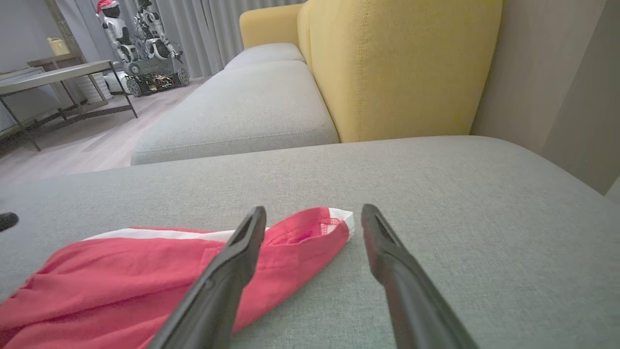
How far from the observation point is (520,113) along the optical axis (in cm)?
46.5

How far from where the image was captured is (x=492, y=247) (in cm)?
22.4

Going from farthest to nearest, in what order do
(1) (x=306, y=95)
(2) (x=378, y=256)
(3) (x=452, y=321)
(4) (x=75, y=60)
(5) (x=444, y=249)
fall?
(4) (x=75, y=60), (1) (x=306, y=95), (5) (x=444, y=249), (2) (x=378, y=256), (3) (x=452, y=321)

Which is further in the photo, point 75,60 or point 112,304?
point 75,60

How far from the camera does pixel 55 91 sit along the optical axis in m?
2.139

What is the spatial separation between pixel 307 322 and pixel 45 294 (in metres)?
0.192

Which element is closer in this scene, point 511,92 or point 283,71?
point 511,92

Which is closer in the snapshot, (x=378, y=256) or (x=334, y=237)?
(x=378, y=256)

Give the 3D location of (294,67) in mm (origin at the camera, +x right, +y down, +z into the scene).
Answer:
(-79, -642, 1210)

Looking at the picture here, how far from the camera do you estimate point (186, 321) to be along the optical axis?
0.198 feet

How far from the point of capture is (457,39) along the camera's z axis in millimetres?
449

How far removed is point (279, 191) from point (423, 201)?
17.8cm

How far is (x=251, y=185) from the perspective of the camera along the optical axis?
333mm

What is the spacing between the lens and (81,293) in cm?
16.1

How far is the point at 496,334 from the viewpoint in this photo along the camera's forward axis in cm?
16.8

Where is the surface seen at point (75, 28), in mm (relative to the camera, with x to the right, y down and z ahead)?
(-2796, -1972, 2657)

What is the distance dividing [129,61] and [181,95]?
100.5 cm

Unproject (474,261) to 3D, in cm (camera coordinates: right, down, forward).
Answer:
(14.9, 6.2, 21.4)

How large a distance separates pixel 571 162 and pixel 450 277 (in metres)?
0.478

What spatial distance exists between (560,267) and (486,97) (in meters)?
0.477

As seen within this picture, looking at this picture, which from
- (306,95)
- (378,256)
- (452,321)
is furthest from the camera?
(306,95)

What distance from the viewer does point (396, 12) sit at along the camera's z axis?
1.393 feet

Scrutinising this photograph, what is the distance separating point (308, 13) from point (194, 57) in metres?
2.628
